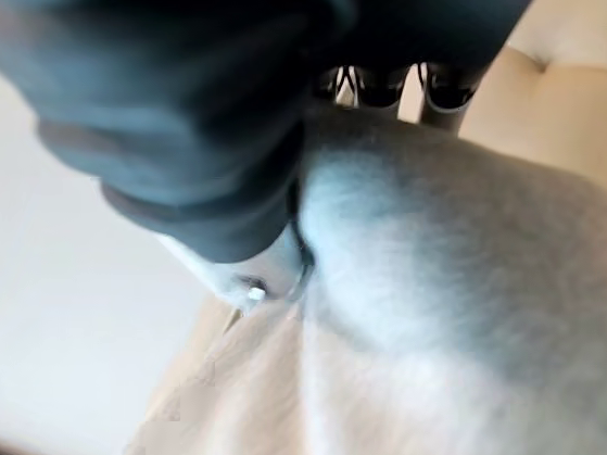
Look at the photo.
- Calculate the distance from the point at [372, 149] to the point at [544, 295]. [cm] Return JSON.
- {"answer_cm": 5.3}
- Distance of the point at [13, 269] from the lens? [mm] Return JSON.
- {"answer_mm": 573}
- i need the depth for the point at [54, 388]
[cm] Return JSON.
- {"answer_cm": 63.0}
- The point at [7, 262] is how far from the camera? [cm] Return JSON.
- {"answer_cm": 56.8}
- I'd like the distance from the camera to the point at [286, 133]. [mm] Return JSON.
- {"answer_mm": 71}
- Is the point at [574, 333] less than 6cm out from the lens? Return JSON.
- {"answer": false}
